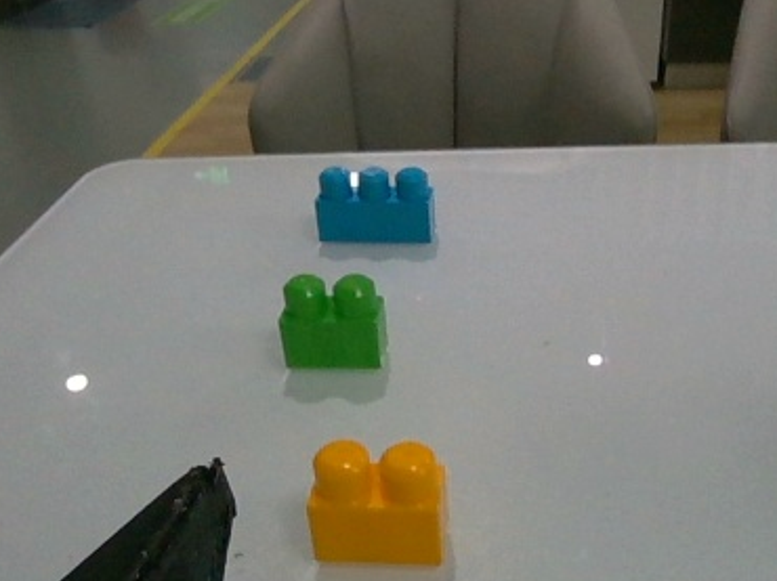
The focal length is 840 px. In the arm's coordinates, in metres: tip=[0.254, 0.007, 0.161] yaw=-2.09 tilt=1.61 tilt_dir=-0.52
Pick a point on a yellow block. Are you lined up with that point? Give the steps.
Yellow block: at (376, 504)
Where the gripper would land if it went straight down: below the image
Offset right in the image ≈ -0.048 m
Offset up in the image ≈ 0.218 m
Image right, in the arm's axes = (cos(yaw), sin(yaw)) = (cos(-2.09), sin(-2.09)) = (-0.496, -0.868)
Image up, in the arm's axes = (-sin(yaw), cos(yaw)) = (0.868, -0.496)
Move = offset right × image right + offset up × image up = -0.048 × (-0.496, -0.868) + 0.218 × (0.868, -0.496) = (0.213, -0.066) m
Goal = tip + move = (0.254, 0.007) + (0.213, -0.066) = (0.467, -0.059) m
Length of the move = √(0.213² + (-0.066)²) = 0.223 m
Lined up (within 0.02 m)? 0.223 ≥ 0.02, so no
